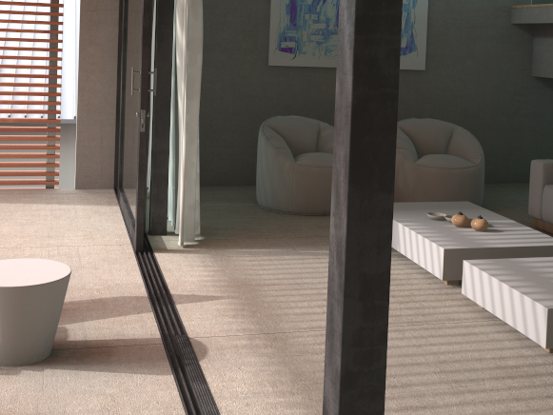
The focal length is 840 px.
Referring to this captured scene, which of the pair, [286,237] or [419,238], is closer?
[419,238]

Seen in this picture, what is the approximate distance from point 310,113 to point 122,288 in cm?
396

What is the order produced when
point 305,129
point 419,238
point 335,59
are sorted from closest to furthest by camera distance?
point 419,238, point 305,129, point 335,59

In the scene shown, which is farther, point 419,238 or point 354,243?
point 419,238

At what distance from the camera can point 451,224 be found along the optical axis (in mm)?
6018

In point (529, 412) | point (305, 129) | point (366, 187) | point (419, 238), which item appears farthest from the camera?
point (305, 129)

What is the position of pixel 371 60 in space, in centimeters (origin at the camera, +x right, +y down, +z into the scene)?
(23, -35, 200)

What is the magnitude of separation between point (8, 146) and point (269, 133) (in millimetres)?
2548

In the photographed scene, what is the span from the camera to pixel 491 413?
3.64 meters

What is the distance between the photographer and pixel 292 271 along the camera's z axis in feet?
18.4

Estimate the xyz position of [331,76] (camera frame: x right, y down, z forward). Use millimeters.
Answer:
(573, -1350, 8634)

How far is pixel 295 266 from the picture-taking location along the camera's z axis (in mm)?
5748

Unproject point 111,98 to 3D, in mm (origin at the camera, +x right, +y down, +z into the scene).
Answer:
(-1599, -1054, 8137)

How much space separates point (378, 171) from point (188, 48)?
161 inches

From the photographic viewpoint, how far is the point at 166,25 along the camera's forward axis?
20.1 ft

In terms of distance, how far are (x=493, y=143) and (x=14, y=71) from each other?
654cm

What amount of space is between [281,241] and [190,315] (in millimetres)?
1798

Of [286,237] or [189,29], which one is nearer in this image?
[189,29]

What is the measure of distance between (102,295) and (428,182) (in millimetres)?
3447

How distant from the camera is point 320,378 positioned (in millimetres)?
3935

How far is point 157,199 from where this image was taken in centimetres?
639

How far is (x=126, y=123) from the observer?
23.7 ft

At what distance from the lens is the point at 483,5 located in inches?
350
